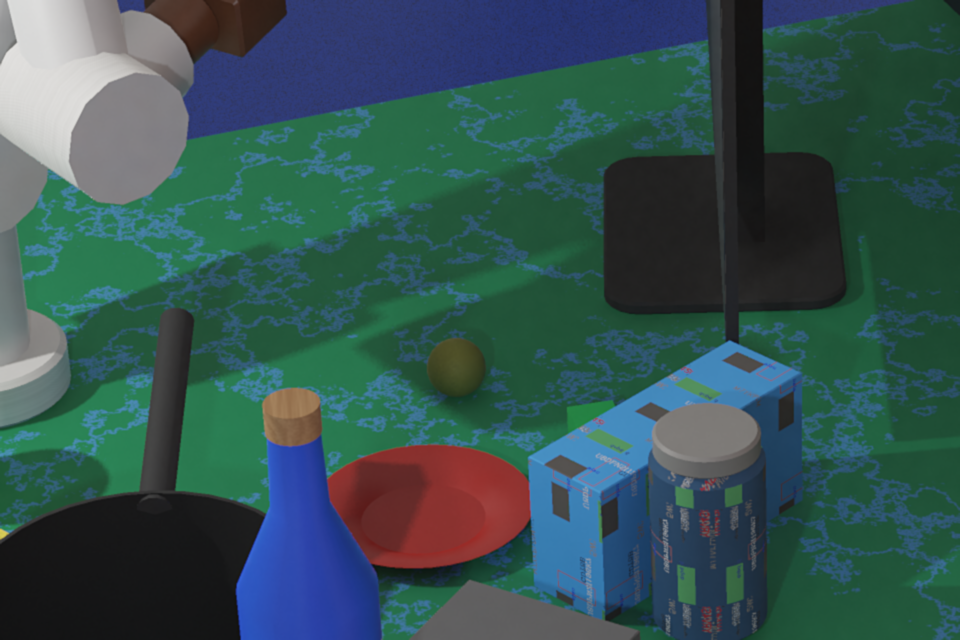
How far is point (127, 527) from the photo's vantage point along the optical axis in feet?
7.20

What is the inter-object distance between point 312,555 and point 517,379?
58.3 centimetres

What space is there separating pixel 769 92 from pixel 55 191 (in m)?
0.56

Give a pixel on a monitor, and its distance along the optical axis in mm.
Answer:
(682, 206), 2674 mm

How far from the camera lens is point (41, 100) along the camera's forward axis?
2.30 m

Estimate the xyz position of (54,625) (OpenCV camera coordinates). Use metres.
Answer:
(-0.255, 0.183, 2.201)

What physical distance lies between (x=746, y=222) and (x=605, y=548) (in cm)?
46.3

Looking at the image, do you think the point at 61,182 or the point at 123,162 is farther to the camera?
the point at 61,182

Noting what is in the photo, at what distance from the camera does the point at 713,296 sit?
256.0 cm

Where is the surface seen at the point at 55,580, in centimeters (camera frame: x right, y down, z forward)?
(-25.3, 15.5, 218.9)

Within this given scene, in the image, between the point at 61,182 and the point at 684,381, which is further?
the point at 61,182

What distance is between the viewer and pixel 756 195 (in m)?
2.60

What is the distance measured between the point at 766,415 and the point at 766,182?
441 mm

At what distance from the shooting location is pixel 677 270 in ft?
8.51

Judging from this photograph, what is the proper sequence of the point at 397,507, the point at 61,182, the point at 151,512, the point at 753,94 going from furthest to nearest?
the point at 61,182 → the point at 753,94 → the point at 397,507 → the point at 151,512

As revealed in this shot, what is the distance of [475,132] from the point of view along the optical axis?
2.81 metres

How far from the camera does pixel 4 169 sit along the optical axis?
2.40 m

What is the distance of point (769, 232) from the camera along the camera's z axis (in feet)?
8.64

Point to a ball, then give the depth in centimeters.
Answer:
[456,367], 245.4 centimeters
